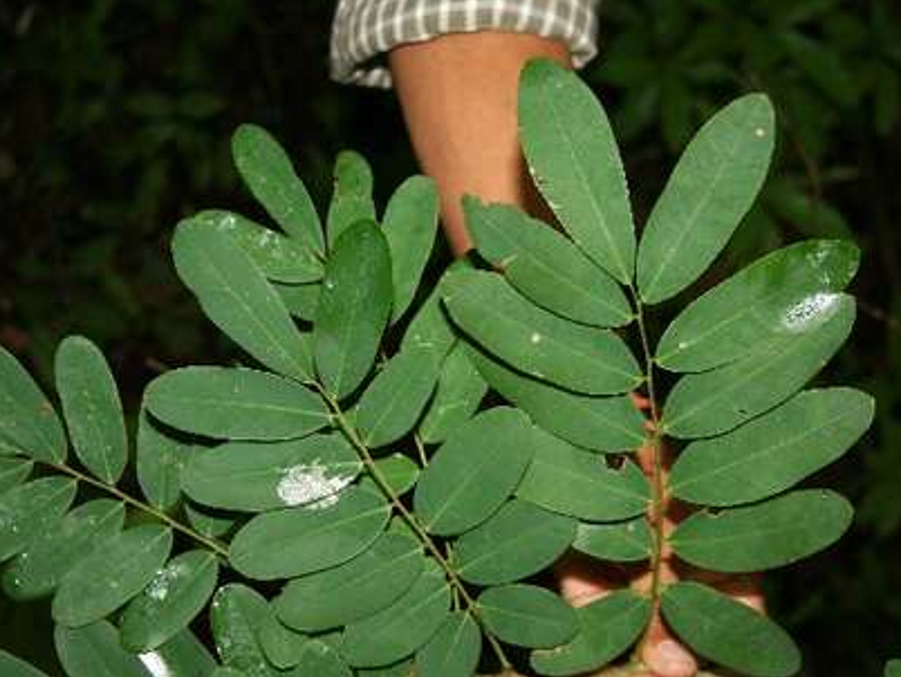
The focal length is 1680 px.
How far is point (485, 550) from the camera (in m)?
0.538
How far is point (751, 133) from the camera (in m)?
0.491
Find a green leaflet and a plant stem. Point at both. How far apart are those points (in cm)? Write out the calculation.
Green leaflet: at (577, 164), depth ≈ 50.6 cm
Plant stem: at (411, 521), depth ≈ 54.0 cm
Offset in the image plane ≈ 12.1 cm
Depth offset = 54.0 - 50.6 = 3.4 cm
Straight-line distance = √(offset in the image plane² + depth offset²) = √(12.1² + 3.4²) = 12.6 cm
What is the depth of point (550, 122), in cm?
50.2
